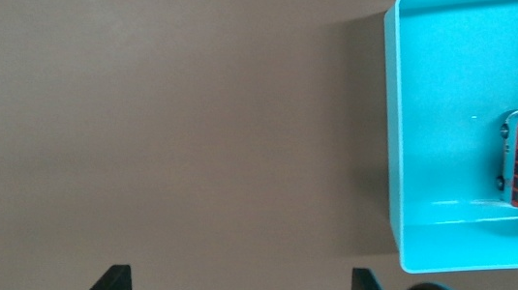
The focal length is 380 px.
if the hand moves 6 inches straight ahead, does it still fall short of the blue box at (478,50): yes
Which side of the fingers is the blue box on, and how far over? right by 11.0 inches
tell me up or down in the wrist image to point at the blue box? up
